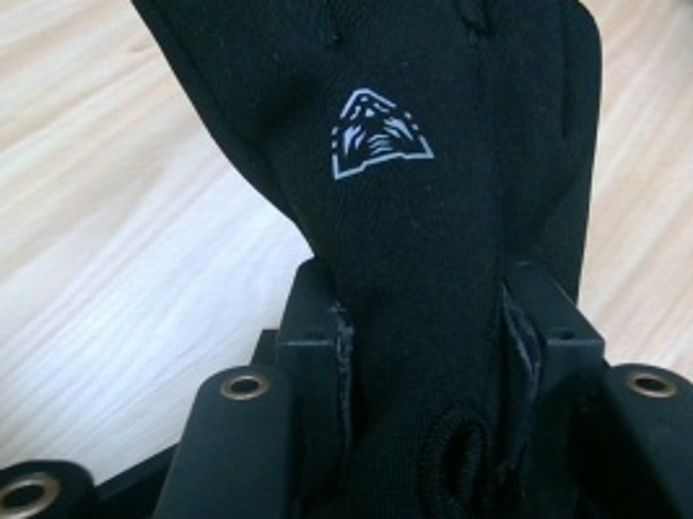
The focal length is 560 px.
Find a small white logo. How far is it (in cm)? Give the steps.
Location: (377, 133)
Endpoints: (331, 138), (417, 117)
Size in the image = √((417 - 331)² + (138 - 117)²) = 89 px
Actual size ≈ 1.5 cm
Distance = focal length × actual size / size in the image = 560 × 1.5 / 89 = 9.4 cm
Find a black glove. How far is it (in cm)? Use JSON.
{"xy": [437, 216], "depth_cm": 9.4}
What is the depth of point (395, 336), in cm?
9.0
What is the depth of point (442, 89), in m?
0.099
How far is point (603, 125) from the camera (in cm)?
30.6
